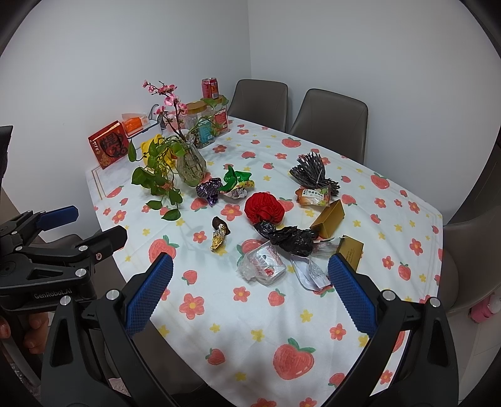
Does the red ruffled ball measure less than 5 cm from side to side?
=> No.
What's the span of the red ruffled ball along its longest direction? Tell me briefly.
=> around 8.8 cm
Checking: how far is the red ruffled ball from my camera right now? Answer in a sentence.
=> The camera is 42.3 cm from the red ruffled ball.
